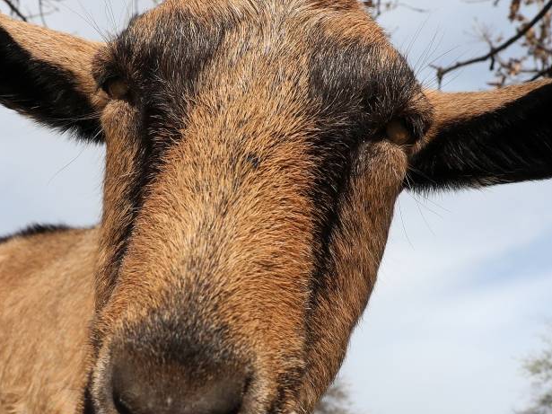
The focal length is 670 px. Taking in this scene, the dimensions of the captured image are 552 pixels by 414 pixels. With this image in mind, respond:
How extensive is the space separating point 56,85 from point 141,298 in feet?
4.29

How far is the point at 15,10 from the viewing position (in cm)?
766

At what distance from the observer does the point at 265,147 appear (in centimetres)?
161

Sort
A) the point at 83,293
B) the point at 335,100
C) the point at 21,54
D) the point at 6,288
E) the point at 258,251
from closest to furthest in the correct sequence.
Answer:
the point at 258,251 → the point at 335,100 → the point at 21,54 → the point at 83,293 → the point at 6,288

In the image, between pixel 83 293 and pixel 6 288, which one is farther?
pixel 6 288

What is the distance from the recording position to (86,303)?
2.67 m

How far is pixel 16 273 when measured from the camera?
3905 millimetres

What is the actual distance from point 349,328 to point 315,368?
0.25 meters

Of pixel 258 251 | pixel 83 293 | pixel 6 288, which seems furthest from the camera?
pixel 6 288

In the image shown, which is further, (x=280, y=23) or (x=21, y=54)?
(x=21, y=54)

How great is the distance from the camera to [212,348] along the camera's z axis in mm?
1214

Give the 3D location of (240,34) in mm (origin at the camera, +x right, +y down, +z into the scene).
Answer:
(-102, -448, 1827)

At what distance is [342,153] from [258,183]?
0.32 meters

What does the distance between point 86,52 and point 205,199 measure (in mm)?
1153

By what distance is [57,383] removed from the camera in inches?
102

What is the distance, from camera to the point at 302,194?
1629 mm

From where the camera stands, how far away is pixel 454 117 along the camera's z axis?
2.25 m

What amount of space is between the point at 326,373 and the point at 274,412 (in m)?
0.48

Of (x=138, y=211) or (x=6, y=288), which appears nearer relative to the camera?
(x=138, y=211)

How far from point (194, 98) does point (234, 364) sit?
2.52 feet

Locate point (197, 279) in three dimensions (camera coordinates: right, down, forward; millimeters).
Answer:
(-162, 149, 1334)

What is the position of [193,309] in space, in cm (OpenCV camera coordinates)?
(-16, 20, 128)

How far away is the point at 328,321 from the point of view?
1709 mm
